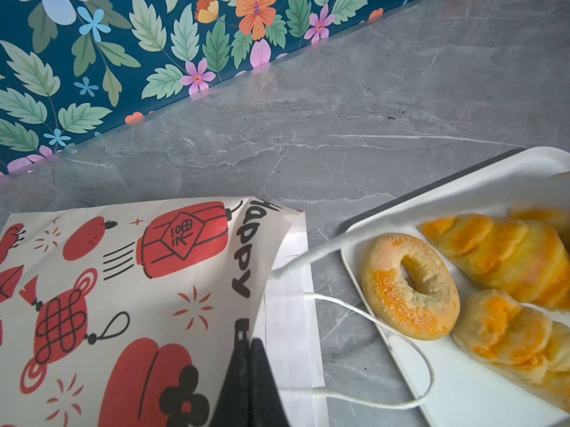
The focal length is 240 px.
From the viewpoint of this photo, the point at x=517, y=88 is 40.9cm away.
Measured from the camera, the farther of the point at x=520, y=53 and the point at x=310, y=231 is the point at x=520, y=53.
From the viewpoint of this photo, the point at x=496, y=178 is 33.8cm away.
The range from the camera to the point at x=408, y=53 is 44.4cm.
The direct distance between the point at x=27, y=110 and the point at x=520, y=53 works out to 75.9cm.
